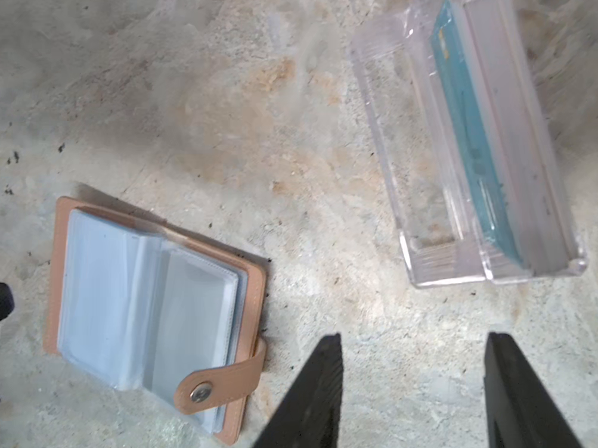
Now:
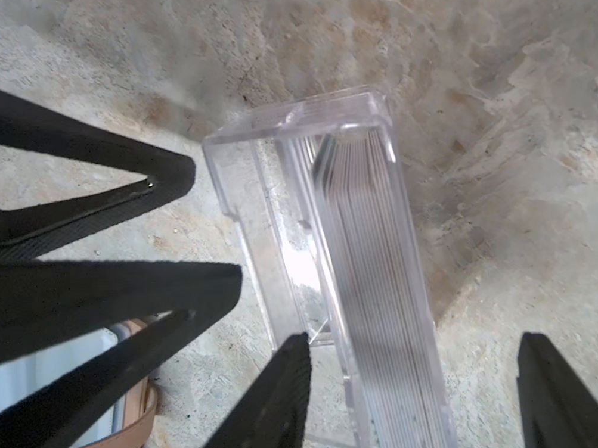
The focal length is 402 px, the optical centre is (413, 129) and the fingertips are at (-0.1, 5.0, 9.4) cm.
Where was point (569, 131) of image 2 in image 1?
out of view
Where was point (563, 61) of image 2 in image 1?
out of view
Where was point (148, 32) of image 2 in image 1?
[283, 11]
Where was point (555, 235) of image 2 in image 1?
out of view
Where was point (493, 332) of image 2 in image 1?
[580, 220]
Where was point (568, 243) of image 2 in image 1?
out of view
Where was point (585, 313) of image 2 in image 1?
out of view
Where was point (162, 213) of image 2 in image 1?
[282, 159]
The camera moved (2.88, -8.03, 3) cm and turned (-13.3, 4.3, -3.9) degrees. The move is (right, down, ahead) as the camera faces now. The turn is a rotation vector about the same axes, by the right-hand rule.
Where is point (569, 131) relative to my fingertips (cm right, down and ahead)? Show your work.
Match in image 1: out of view, so can't triangulate
Estimated depth ~ 14.4 cm
Right of the camera = (x - centre x) * depth / focal length = (569 - 413) * 14.4 / 402 = 5.6 cm
Down from the camera = (y - centre y) * depth / focal length = (131 - 129) * 14.4 / 402 = 0.1 cm
From the fingertips = (right, down, depth) - fingertips = (5.6, 0.1, 14.4) - (-0.1, 5.0, 9.4) = (5.7, -4.9, 5.0) cm
Would closing now pinch that exact spot? no
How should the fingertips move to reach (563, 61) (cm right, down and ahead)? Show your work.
Match in image 1: out of view, so can't triangulate
Estimated depth ~ 13.9 cm
Right of the camera ~ 5.2 cm
Down from the camera ~ -2.2 cm
From the fingertips = (right, down, depth) - fingertips = (5.2, -2.2, 13.9) - (-0.1, 5.0, 9.4) = (5.3, -7.2, 4.5) cm
Would closing now pinch that exact spot? no
